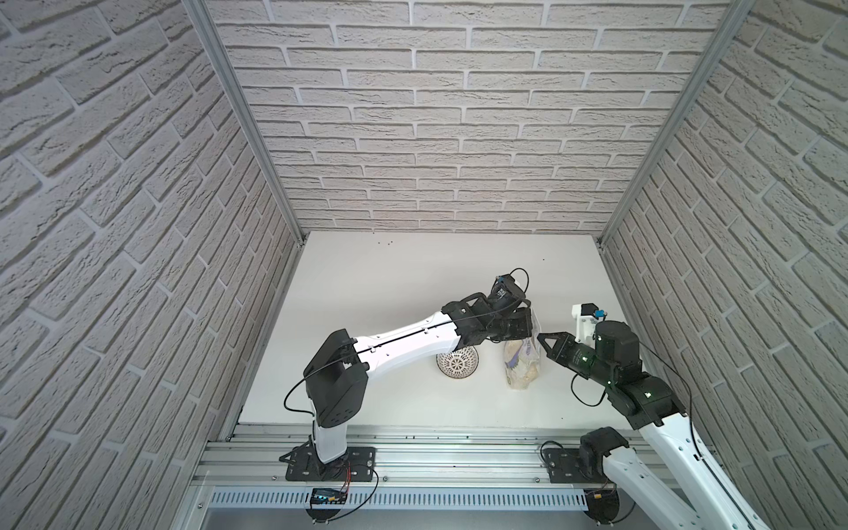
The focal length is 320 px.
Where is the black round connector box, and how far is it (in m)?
(601, 503), 0.709 m
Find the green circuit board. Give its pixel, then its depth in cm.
(318, 496), 73.2 cm
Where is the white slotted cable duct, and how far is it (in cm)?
(285, 498), 71.0 cm
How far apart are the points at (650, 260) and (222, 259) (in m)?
1.228
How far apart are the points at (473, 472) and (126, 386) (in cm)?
71.2
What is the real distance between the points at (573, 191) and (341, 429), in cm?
100.2
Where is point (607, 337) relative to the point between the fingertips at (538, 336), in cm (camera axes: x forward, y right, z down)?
-19.8, 5.8, -4.0
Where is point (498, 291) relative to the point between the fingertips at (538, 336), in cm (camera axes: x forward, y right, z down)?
-16.1, -12.6, -11.9
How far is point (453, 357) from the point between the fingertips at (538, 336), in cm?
26.0
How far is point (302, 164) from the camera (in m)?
1.030
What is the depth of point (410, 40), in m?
0.762
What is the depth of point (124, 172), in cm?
55.0
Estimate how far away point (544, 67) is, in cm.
80.7
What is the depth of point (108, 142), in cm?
52.3
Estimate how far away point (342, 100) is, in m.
0.871
